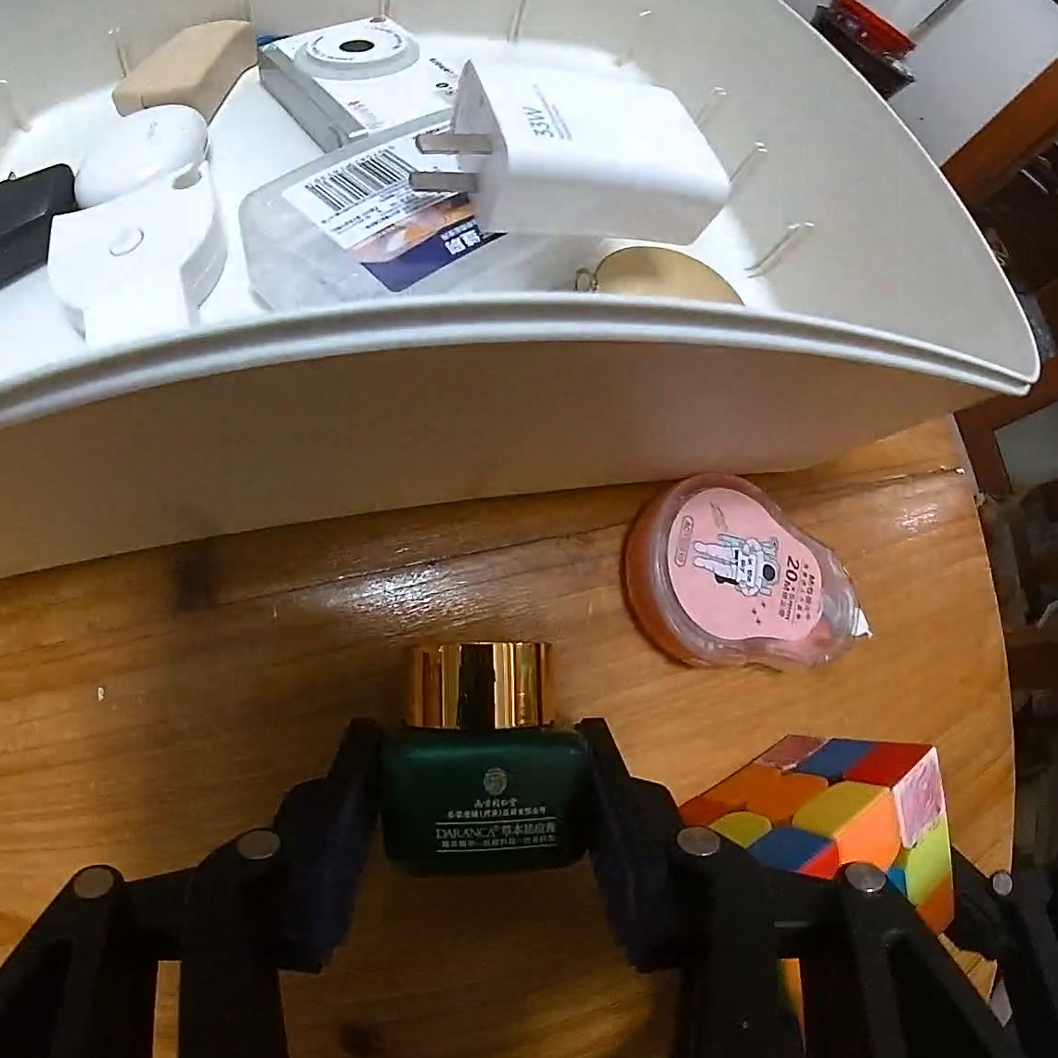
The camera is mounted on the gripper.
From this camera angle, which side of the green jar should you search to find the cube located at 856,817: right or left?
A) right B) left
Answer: A) right
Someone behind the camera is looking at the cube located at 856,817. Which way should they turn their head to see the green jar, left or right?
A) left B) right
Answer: A) left
